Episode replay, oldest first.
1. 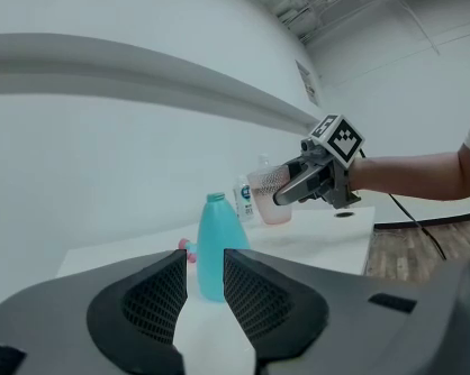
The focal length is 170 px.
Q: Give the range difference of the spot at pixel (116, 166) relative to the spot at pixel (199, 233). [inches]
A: 12.2 inches
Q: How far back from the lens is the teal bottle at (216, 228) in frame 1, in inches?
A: 8.4 inches
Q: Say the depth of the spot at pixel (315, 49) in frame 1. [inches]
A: 81.1 inches
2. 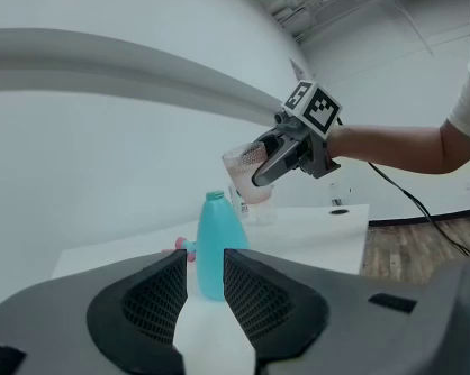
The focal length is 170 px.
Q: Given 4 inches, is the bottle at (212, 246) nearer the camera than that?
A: no
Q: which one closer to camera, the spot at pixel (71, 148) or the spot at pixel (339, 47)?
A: the spot at pixel (71, 148)
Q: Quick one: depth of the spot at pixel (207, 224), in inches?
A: 8.3 inches
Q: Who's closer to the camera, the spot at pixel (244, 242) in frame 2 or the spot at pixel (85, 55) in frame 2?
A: the spot at pixel (244, 242) in frame 2
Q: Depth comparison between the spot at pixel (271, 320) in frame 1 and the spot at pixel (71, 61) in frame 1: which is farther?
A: the spot at pixel (71, 61) in frame 1
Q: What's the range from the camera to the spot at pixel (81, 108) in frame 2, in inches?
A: 16.8 inches
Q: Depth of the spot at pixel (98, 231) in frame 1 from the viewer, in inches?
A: 18.6 inches
